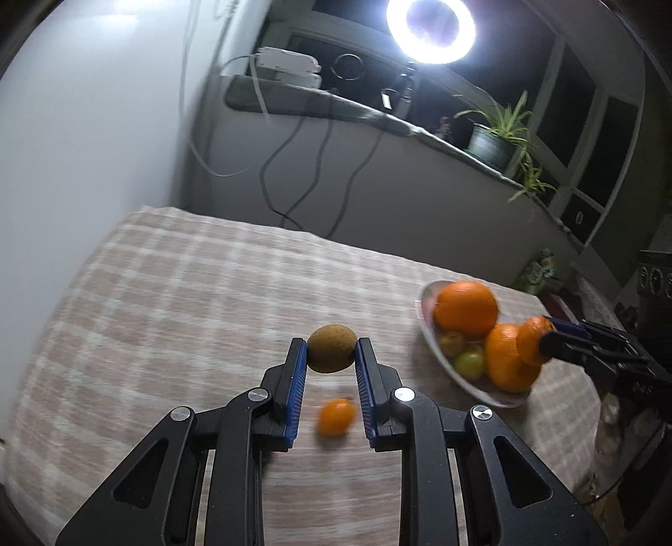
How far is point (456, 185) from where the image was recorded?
600 mm

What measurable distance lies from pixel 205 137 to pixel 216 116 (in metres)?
0.055

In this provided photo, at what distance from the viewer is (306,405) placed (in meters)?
0.169

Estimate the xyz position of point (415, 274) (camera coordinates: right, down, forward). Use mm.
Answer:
(122, -7, 362)

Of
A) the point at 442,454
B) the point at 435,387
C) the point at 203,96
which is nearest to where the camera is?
the point at 442,454

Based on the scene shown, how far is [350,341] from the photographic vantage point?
11.9cm

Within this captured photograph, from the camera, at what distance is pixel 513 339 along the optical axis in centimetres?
19.2

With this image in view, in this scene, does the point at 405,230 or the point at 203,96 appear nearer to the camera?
the point at 203,96

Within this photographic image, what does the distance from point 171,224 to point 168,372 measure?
0.195 metres

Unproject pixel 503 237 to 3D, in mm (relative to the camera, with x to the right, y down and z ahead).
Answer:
(586, -142, 731)

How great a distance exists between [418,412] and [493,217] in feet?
2.650

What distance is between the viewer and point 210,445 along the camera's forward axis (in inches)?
2.54

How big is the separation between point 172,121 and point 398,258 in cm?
44.8

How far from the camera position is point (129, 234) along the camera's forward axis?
23.1 centimetres

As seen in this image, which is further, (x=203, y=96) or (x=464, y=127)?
(x=464, y=127)

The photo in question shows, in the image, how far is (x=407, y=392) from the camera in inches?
3.13

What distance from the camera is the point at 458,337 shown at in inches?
9.05
